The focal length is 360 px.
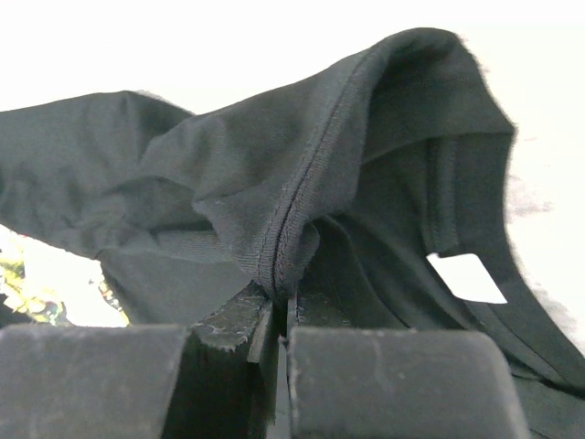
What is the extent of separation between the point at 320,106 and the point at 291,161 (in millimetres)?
27

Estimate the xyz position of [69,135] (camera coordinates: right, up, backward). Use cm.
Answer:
(-15.7, 5.6, -24.3)

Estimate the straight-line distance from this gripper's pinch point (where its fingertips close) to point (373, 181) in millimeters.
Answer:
56

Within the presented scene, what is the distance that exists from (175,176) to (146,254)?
7.6cm

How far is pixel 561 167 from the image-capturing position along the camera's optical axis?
0.469 feet

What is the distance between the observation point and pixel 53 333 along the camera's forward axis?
34 millimetres

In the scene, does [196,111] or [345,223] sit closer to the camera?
[345,223]

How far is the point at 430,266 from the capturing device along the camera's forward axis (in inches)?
6.85

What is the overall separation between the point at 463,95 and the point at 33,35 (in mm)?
257

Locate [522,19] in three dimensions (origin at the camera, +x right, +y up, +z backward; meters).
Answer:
(0.082, 0.073, -0.131)

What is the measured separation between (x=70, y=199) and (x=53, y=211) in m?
0.02

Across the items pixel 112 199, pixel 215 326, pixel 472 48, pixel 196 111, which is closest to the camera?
pixel 215 326

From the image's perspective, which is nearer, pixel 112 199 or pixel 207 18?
pixel 207 18

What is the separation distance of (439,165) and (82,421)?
15.6 centimetres

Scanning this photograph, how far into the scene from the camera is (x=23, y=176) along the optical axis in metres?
0.27

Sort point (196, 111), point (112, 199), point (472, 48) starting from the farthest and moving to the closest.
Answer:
1. point (112, 199)
2. point (196, 111)
3. point (472, 48)

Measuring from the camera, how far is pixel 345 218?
0.17 metres

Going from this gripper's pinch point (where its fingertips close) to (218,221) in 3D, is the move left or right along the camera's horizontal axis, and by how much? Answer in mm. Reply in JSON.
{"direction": "left", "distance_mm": 33}

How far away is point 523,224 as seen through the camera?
15.6 centimetres

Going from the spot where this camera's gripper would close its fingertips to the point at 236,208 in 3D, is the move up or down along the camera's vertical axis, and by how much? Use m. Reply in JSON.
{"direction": "up", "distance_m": 0.023}

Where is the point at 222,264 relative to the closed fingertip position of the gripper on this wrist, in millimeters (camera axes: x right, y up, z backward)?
(-41, -10, -68)

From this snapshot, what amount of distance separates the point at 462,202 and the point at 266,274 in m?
0.10

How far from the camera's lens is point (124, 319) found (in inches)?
11.71

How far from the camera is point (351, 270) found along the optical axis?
17.7cm

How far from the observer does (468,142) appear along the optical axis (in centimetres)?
15.1

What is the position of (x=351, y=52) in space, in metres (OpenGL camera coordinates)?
(0.023, 0.073, -0.157)
